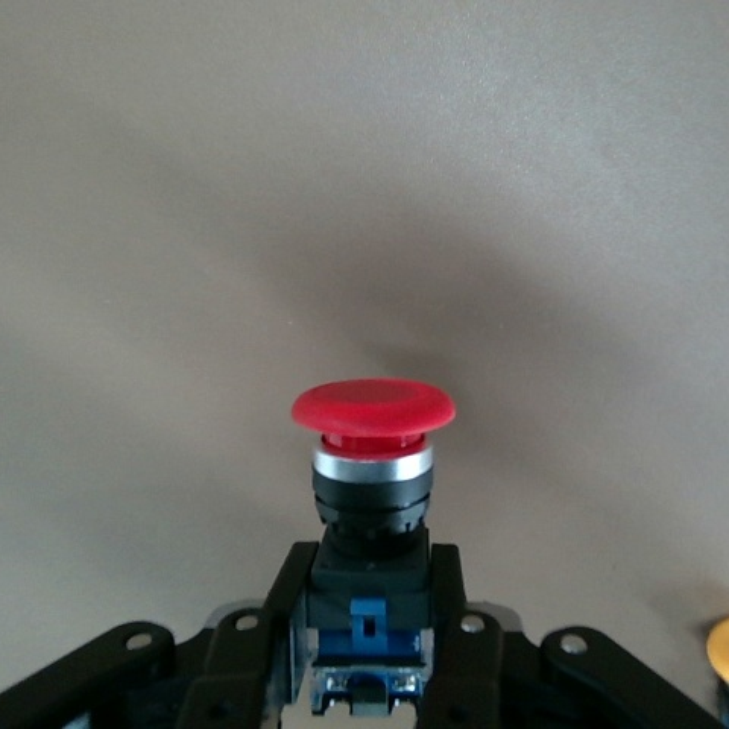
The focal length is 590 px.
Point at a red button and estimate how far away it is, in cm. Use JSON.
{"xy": [377, 418], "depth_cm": 13.5}
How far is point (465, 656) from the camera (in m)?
0.107
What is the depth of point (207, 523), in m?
0.290
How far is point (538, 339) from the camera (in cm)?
24.4
